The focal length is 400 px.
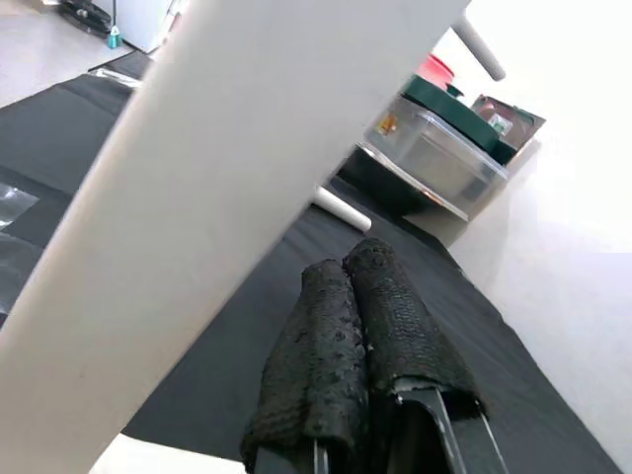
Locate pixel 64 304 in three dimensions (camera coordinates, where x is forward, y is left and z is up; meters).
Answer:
(0.084, 0.053, -0.014)

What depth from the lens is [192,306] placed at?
9.0 centimetres

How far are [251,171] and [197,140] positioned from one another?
0.037 feet

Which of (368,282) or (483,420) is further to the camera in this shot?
(368,282)

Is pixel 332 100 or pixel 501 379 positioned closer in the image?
pixel 332 100

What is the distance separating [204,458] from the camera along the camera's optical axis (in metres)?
0.20

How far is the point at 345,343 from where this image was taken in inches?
2.49

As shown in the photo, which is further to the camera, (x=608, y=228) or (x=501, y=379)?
(x=608, y=228)

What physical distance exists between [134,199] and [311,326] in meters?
0.04

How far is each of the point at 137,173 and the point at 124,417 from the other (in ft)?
0.23

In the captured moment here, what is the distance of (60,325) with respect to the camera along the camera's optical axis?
0.283 feet

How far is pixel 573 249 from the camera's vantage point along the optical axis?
0.75m

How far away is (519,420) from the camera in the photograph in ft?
1.61

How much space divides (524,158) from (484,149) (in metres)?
0.09

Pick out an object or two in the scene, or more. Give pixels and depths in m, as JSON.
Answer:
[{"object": "green lid", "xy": [449, 109], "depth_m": 0.876}]

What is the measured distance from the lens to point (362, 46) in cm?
7.3

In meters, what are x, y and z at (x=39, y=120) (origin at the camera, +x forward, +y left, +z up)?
(0.370, 0.258, 0.108)

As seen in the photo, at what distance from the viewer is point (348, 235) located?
62.0 centimetres
